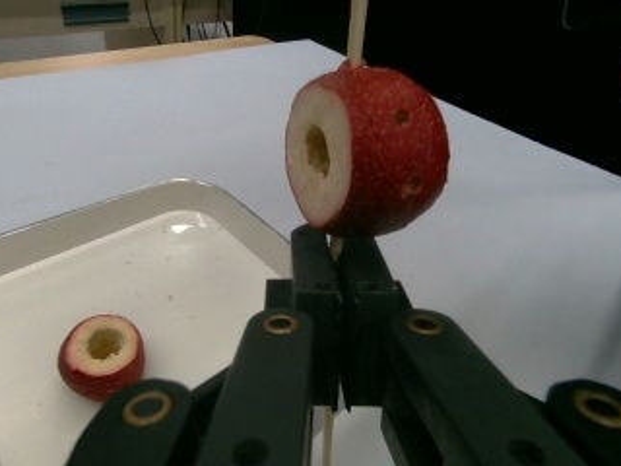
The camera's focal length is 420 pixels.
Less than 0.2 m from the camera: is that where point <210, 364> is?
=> Yep
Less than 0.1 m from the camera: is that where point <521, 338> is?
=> Nope
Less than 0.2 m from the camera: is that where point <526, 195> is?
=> Nope
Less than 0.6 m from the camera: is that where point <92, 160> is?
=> Yep
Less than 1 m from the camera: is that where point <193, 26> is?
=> Nope
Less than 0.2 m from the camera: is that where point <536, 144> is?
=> Nope
